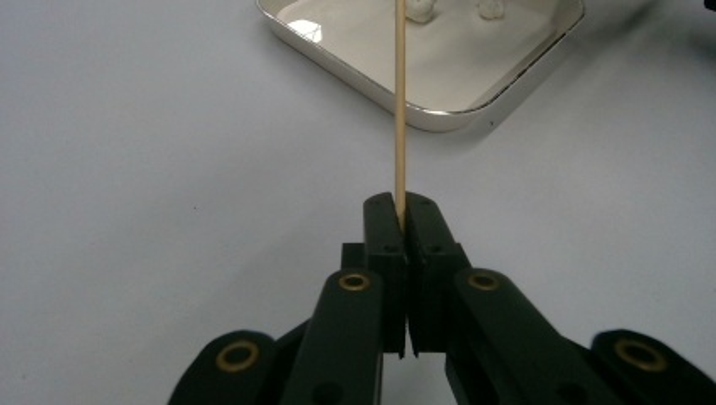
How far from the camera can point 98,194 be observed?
15.2 cm

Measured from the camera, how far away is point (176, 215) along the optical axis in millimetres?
149

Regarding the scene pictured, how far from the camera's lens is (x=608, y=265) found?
143 millimetres

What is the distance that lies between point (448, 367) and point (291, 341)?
0.033 metres

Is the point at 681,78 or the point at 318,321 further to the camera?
the point at 681,78

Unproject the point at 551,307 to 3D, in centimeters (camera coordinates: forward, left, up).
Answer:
(13.4, -7.1, -3.9)

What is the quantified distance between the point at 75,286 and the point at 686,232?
9.52 inches

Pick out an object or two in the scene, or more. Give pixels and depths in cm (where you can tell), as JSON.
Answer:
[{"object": "skewer", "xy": [401, 102]}, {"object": "tray", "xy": [439, 58], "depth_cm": 20.5}]

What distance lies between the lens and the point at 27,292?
130 millimetres

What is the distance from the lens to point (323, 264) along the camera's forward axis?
0.140 m

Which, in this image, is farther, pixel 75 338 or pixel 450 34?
pixel 450 34

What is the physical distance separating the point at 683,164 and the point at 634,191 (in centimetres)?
3.4

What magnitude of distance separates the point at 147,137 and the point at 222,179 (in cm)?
4.5

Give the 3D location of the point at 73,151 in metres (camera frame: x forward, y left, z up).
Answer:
(0.164, 0.128, 0.023)

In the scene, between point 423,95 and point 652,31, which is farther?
point 652,31

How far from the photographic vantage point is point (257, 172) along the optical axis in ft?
0.529

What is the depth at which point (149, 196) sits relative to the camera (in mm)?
153

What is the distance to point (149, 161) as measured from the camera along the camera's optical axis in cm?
16.2
